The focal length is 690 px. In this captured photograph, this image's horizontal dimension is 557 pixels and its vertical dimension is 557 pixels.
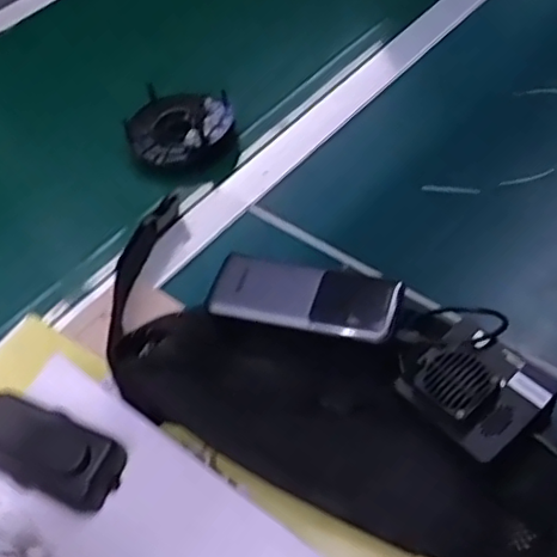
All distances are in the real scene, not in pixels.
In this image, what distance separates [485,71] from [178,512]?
2.128ft

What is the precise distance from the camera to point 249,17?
3.976 ft

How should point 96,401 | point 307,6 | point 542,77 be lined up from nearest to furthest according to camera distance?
point 96,401, point 542,77, point 307,6

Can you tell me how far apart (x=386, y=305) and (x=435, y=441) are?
93mm

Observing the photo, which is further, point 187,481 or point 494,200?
point 494,200

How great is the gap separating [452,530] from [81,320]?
0.303 meters

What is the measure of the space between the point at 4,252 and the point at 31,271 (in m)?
0.044

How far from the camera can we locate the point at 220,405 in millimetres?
448

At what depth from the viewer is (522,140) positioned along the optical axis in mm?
899

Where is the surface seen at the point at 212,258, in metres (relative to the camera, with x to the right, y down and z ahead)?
(-0.053, -0.016, 0.559)

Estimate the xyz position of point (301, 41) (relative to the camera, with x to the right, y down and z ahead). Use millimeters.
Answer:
(42, -420, 1236)

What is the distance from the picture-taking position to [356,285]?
0.462 metres

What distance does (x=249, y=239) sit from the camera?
57.2cm

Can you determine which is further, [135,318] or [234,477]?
[135,318]

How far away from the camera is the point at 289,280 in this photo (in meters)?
0.465

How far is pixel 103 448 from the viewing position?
437 millimetres

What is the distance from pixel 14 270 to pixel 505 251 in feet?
2.292

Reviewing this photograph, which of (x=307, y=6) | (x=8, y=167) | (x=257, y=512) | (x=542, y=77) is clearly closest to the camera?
(x=257, y=512)

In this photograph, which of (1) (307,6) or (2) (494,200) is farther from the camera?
(1) (307,6)

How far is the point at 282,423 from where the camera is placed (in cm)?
43.9

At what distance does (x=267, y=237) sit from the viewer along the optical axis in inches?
22.44

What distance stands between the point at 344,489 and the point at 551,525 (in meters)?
0.122

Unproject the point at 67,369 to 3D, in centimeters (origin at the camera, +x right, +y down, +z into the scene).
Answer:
(-14.5, 6.3, 48.1)
